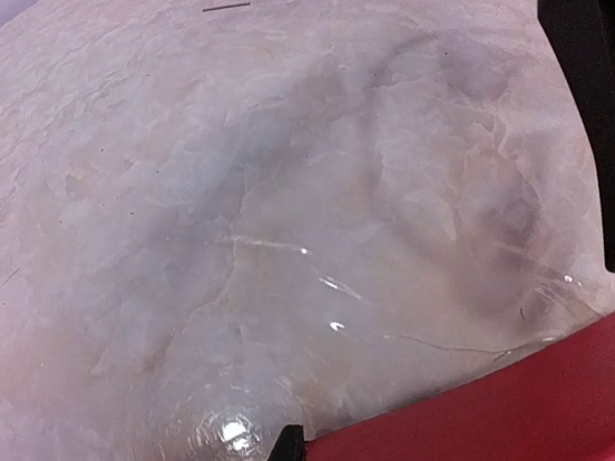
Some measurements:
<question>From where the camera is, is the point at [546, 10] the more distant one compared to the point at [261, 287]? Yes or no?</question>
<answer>No</answer>
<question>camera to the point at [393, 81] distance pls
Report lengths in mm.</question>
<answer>About 195 mm</answer>
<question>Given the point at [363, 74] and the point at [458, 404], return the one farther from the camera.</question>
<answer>The point at [363, 74]</answer>
